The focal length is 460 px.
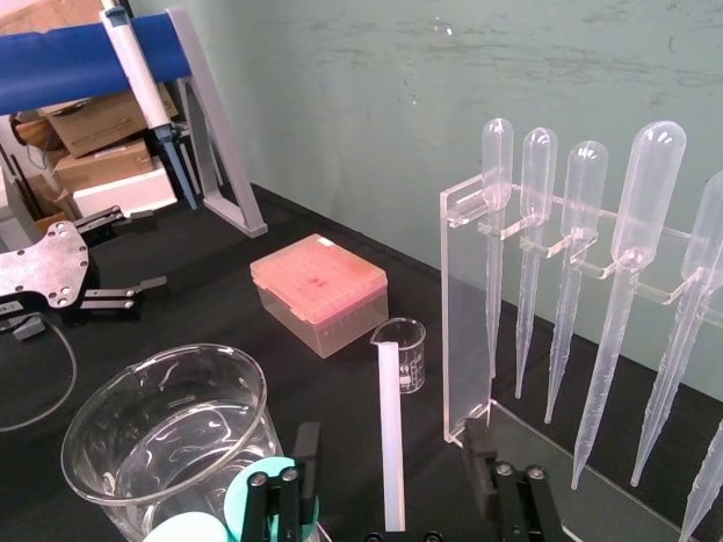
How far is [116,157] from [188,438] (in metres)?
1.56

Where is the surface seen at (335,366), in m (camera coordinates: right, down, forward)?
(-0.022, 0.083, 0.398)

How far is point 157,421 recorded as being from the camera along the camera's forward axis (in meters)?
0.26

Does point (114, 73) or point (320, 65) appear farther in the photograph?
point (320, 65)

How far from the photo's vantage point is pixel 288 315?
1.379 ft

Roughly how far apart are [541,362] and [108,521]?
33.7 cm

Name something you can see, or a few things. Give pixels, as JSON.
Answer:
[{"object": "long thin translucent-white stirring rod", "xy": [390, 424]}]

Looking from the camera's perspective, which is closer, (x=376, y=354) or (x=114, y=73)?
(x=376, y=354)

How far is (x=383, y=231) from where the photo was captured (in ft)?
3.44

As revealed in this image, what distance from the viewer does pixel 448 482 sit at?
0.964 ft

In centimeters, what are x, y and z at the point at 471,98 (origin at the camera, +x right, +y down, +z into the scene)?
(16.8, -26.3, 69.5)

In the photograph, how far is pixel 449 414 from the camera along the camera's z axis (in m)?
0.30

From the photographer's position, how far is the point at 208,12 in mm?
1240

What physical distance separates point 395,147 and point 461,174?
0.17 m

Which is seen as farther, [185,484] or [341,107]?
[341,107]

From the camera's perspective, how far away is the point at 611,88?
1.751ft

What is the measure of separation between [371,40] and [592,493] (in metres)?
0.77

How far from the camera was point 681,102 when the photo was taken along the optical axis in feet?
1.59
